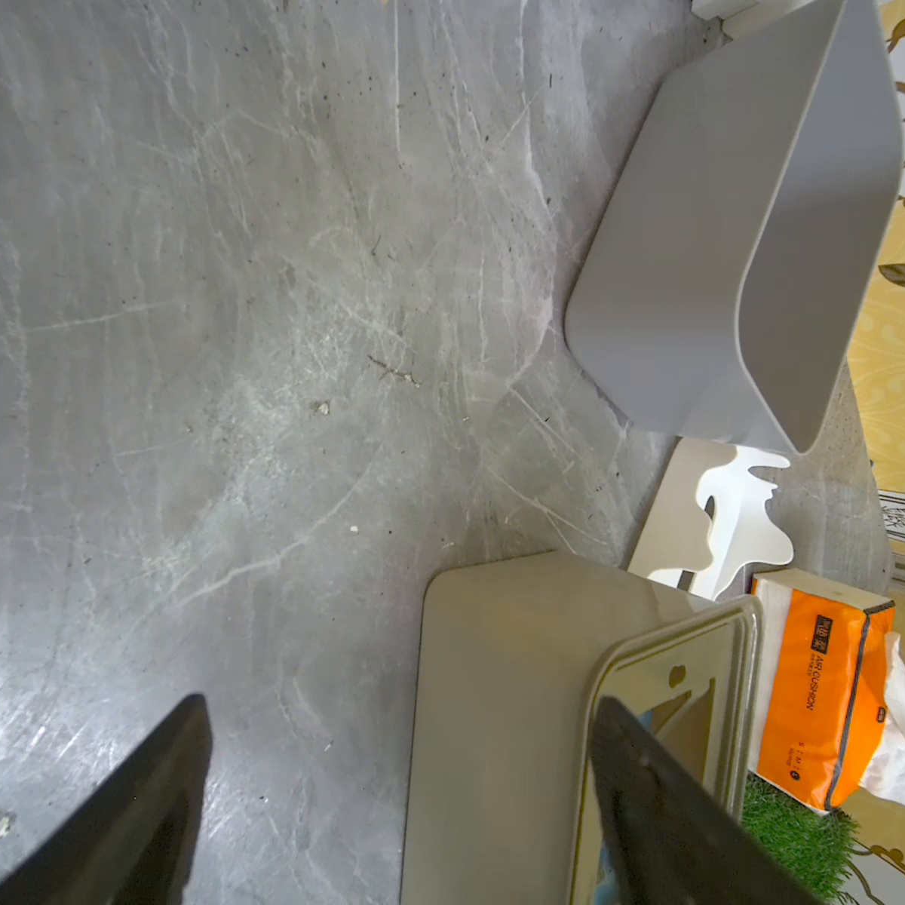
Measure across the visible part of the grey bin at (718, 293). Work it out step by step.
Actual span ≈ 15.0 cm
Edges: (624, 171), (877, 252)
Span in pixels = √((877 - 624)² + (252 - 171)²) = 266 px
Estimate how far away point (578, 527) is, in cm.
30.0
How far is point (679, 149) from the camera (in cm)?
25.2
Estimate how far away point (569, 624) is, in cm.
18.8
